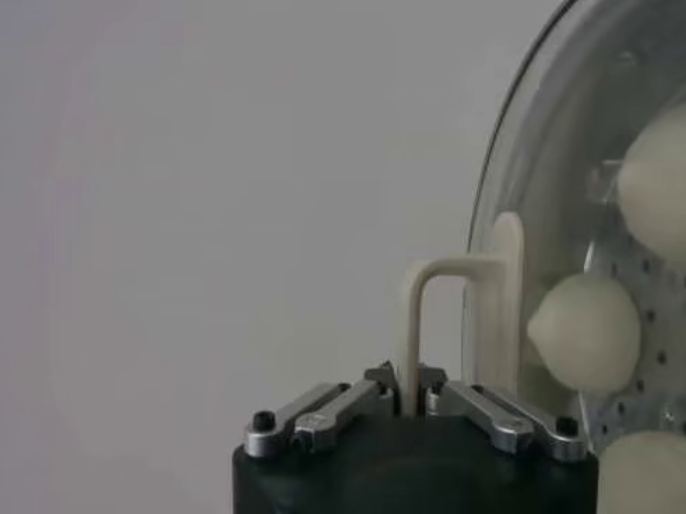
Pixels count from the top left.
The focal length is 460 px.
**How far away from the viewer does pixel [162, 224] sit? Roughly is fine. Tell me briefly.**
It's roughly 49cm from the lens.

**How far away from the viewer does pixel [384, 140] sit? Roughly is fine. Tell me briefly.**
It's roughly 49cm from the lens.

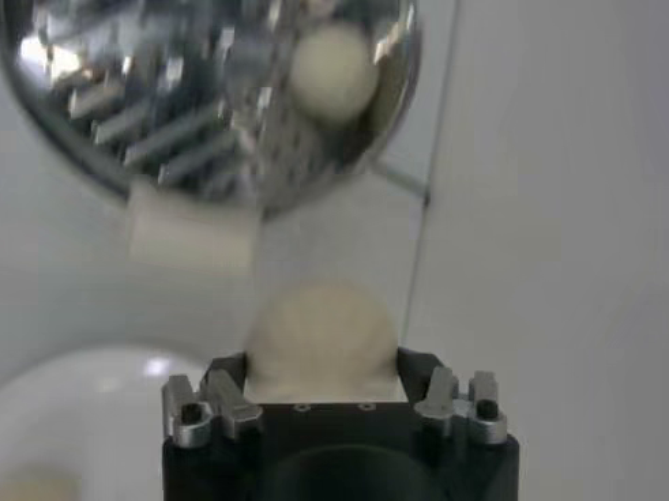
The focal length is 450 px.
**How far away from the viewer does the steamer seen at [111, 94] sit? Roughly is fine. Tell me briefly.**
It's roughly 31cm from the lens.

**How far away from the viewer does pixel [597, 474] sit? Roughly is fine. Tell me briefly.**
It's roughly 70cm from the lens.

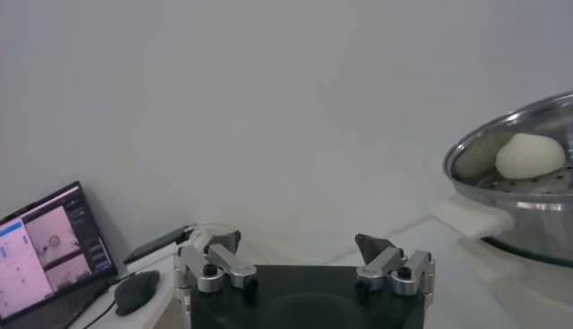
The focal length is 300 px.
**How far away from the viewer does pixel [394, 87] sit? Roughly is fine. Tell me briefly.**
It's roughly 63cm from the lens.

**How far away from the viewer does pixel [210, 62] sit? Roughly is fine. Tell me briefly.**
It's roughly 64cm from the lens.

